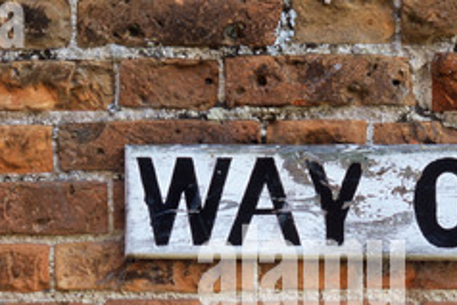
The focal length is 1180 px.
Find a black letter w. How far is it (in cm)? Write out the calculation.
Position in the image: (191, 198)
Endpoints: (148, 208), (225, 183)
Span in pixels = √((225 - 148)² + (208 - 183)²) = 81 px
Physical span ≈ 8.8 cm
Depth = focal length · physical span / span in pixels = 1180 · 8.8 / 81 = 128.2 cm
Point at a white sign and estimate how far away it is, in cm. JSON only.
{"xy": [398, 200], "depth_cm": 128.4}
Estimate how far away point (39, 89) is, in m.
1.320
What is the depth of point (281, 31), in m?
1.315
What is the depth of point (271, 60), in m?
1.312
